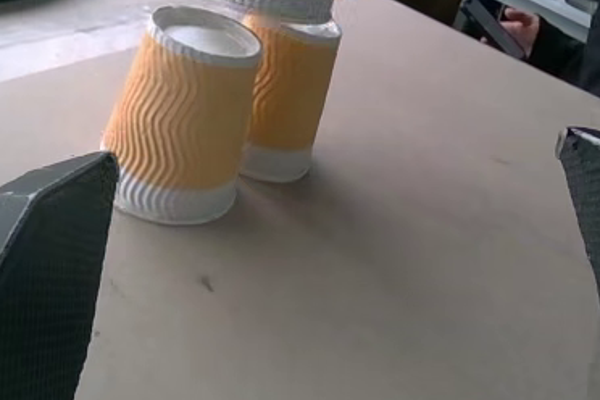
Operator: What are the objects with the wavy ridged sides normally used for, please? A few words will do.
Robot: Holding drinks
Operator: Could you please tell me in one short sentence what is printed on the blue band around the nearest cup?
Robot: The band around the nearest cup is actually orange-tan, with wavy ridges and no visible print.
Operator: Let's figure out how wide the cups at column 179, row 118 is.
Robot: roughly 5.9 cm
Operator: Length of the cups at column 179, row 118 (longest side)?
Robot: Approximately 10.0 cm.
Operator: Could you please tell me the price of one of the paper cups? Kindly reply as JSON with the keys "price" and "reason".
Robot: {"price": null, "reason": "The price cannot be determined from the photo."}
